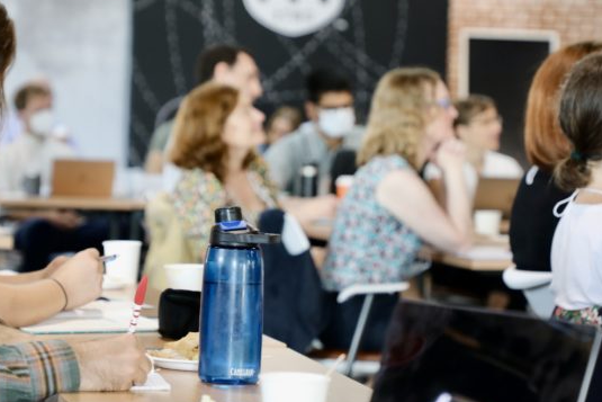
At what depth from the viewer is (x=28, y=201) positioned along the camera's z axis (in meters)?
7.28

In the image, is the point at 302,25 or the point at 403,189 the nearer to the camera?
the point at 403,189

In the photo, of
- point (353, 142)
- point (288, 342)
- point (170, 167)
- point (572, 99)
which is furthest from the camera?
point (353, 142)

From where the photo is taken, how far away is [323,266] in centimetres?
508

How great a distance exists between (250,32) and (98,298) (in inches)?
280

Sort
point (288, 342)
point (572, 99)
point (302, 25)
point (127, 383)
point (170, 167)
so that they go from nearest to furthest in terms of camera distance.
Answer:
point (127, 383) → point (572, 99) → point (288, 342) → point (170, 167) → point (302, 25)

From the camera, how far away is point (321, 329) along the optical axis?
4808 mm

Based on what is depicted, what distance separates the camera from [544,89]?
355cm

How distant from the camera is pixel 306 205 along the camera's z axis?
5876 millimetres

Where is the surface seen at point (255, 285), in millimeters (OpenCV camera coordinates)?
(-67, 126, 2047)

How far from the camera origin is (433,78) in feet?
17.7

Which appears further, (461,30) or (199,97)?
(461,30)

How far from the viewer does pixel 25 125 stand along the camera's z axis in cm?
850

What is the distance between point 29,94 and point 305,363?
21.2ft

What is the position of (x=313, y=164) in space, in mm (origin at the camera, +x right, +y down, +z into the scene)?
(65, -190, 7240)

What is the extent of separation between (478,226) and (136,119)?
424 centimetres

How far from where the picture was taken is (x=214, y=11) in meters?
9.82

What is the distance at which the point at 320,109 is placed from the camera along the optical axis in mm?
7870

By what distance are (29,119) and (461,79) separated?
3.71m

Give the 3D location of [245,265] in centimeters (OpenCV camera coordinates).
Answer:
(-8, 9, 203)

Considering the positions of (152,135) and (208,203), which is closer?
(208,203)

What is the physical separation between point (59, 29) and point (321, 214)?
172 inches

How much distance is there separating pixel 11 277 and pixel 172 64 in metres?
6.99
